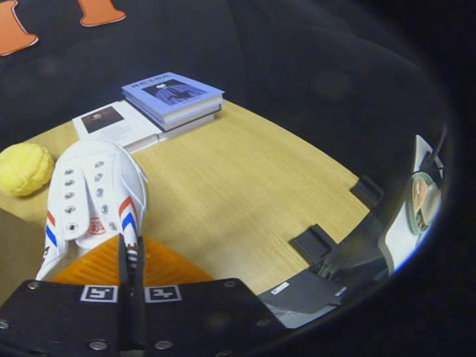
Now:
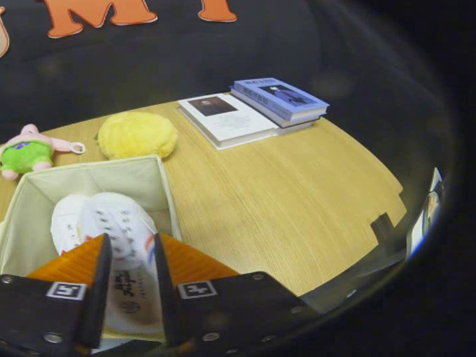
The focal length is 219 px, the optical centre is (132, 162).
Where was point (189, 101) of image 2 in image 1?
[83, 117]
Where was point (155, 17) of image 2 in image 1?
[35, 38]
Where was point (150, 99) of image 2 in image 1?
[57, 120]
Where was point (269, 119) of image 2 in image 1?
[153, 123]
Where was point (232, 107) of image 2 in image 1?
[120, 117]
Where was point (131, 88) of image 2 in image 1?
[36, 111]
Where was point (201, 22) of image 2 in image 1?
[86, 29]
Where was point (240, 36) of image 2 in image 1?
[134, 32]
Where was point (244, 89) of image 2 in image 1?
[128, 95]
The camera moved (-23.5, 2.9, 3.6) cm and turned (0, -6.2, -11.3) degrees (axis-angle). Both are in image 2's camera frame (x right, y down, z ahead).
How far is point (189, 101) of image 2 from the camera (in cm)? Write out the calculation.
Same point in image 1: (83, 117)
Lens distortion: too large to triangulate
Depth ≈ 64.1 cm
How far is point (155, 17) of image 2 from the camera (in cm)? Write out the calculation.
Same point in image 1: (35, 38)
Lens distortion: too large to triangulate
Depth ≈ 58.6 cm
